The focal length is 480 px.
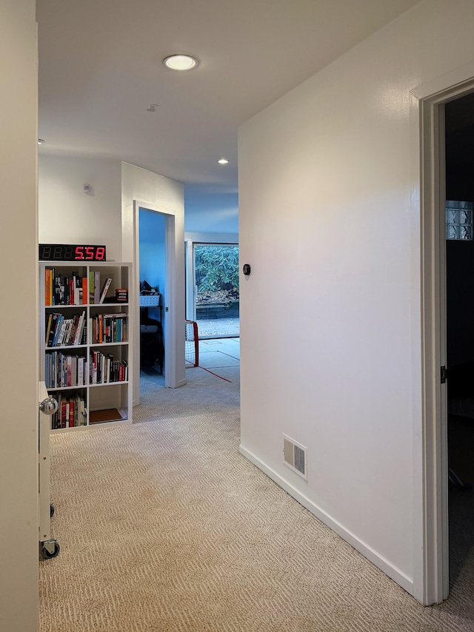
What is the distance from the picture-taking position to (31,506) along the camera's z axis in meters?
1.29

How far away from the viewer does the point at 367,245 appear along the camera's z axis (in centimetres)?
226

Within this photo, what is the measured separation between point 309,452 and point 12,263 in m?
2.07

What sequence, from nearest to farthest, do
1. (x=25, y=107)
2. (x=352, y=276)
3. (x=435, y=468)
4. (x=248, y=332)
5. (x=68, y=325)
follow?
(x=25, y=107)
(x=435, y=468)
(x=352, y=276)
(x=248, y=332)
(x=68, y=325)

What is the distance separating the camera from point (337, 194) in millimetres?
2479

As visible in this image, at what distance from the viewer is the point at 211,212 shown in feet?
27.0

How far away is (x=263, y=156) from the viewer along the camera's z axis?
3.25 metres

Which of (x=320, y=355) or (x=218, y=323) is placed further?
(x=218, y=323)

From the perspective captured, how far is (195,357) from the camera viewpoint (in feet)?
24.9

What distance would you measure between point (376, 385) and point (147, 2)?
1936 millimetres

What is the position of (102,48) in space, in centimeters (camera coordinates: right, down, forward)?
(-67, -133, 237)

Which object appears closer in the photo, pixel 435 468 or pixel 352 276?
pixel 435 468

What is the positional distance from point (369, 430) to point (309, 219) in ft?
3.98

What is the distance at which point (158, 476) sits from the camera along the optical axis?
3248mm

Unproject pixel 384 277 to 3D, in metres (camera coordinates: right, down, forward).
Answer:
(0.67, -0.17, 2.16)

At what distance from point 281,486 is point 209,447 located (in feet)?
2.95

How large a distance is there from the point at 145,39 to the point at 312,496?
257 centimetres

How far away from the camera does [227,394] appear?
5.58m

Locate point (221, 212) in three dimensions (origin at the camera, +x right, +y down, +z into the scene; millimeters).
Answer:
(-279, -1808, 8328)

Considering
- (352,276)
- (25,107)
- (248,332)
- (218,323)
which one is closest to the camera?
(25,107)

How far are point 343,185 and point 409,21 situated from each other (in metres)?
0.74

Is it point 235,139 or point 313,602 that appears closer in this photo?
point 313,602

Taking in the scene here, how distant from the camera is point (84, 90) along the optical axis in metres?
2.91
